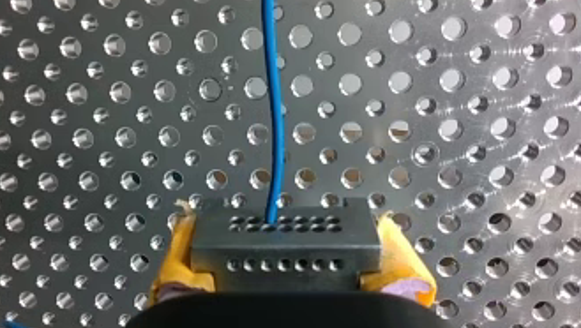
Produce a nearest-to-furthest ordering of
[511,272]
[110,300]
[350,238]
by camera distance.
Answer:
[350,238]
[511,272]
[110,300]

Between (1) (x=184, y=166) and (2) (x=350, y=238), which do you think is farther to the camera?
(1) (x=184, y=166)

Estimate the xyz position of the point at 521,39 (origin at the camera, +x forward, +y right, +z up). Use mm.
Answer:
(210, 90, 48)

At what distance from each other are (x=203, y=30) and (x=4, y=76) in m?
0.095

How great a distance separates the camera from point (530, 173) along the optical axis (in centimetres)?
22.2

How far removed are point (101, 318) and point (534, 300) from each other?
20.0 centimetres

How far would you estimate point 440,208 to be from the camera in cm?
22.9

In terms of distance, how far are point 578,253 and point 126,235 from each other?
198mm

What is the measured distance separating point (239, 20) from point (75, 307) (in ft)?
0.526

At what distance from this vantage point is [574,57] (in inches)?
8.25

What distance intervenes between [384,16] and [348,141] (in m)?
0.052

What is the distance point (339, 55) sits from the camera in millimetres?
218

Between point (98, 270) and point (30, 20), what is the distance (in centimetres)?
11.8

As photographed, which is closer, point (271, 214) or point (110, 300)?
point (271, 214)

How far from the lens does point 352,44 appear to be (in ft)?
0.711

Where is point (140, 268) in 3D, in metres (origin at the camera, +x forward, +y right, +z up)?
(0.252, -0.072, -0.050)

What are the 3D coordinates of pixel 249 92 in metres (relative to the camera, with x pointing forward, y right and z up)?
(0.226, -0.017, 0.031)

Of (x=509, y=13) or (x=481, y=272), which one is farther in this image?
(x=481, y=272)

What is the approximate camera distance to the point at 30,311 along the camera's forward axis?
26.2 cm

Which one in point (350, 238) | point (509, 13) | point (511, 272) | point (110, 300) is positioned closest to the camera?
point (350, 238)

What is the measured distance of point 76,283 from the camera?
25.6 centimetres

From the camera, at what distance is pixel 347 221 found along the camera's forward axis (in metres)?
0.127

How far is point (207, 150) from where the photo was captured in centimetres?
23.4
